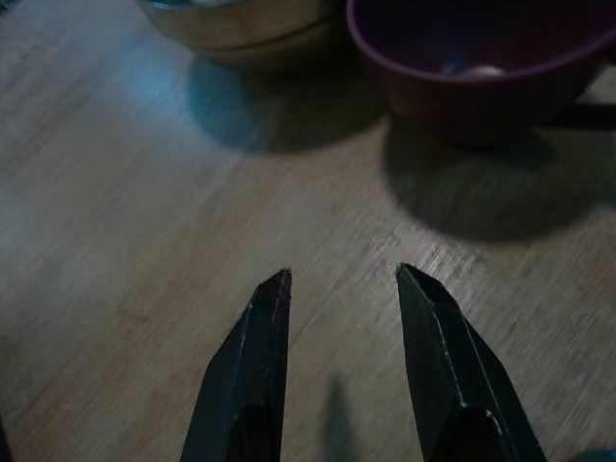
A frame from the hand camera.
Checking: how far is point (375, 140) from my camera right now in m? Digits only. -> 0.193
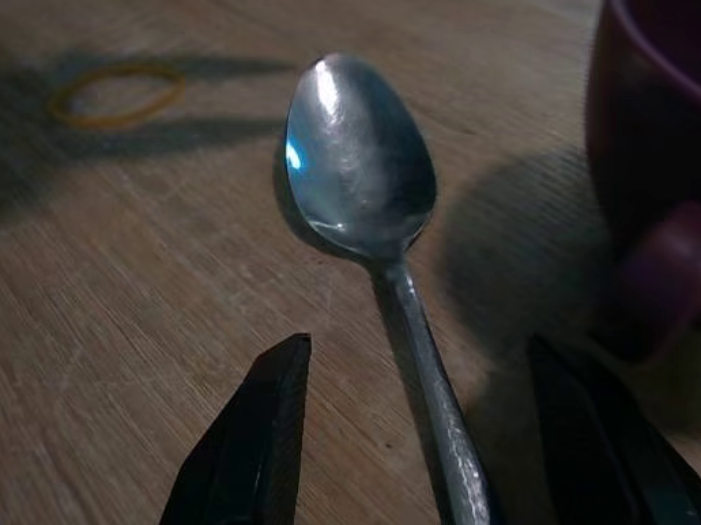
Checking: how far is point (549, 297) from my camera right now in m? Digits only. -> 0.139
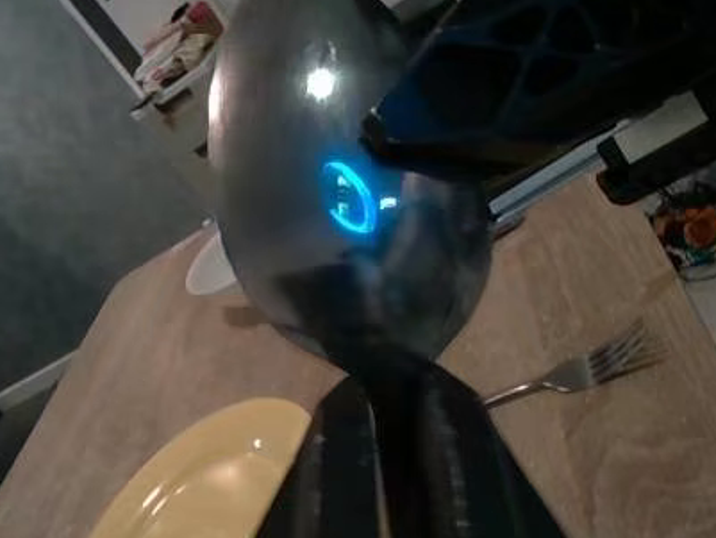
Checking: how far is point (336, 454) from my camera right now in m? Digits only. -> 0.080
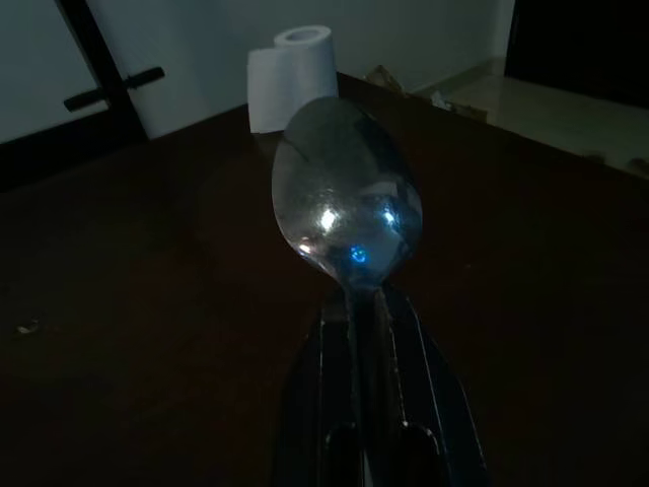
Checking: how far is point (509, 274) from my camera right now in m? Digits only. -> 0.275
